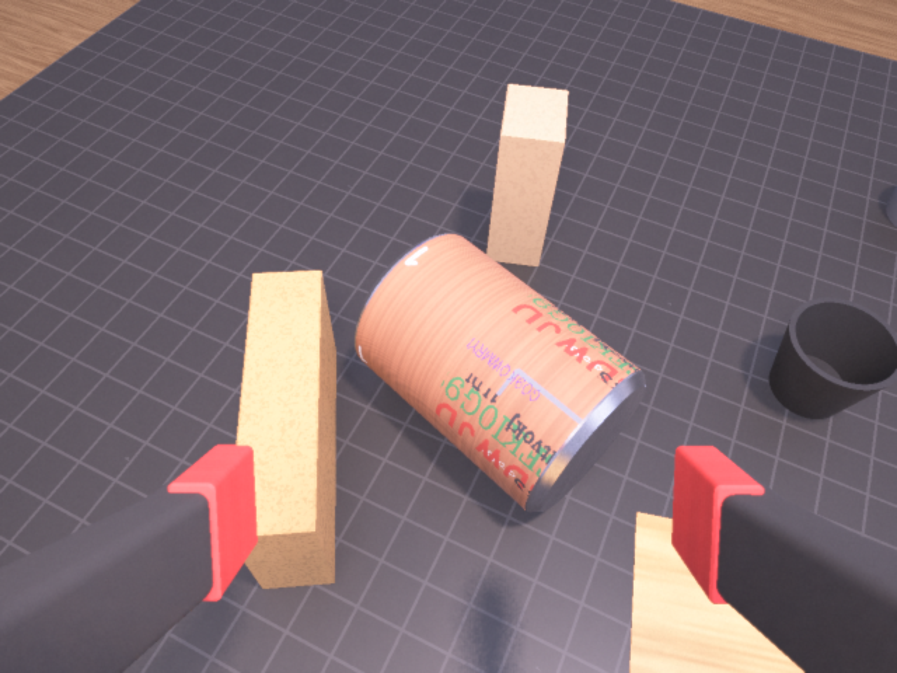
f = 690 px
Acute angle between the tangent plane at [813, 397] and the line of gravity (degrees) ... 10°
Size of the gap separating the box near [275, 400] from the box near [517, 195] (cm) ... 10 cm
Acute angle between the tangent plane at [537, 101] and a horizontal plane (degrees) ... 0°
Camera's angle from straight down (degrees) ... 35°
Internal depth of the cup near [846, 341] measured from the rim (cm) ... 4 cm
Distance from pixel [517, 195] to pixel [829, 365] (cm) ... 18 cm
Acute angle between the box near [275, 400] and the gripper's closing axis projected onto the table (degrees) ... 84°
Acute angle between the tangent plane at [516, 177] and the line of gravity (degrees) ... 0°
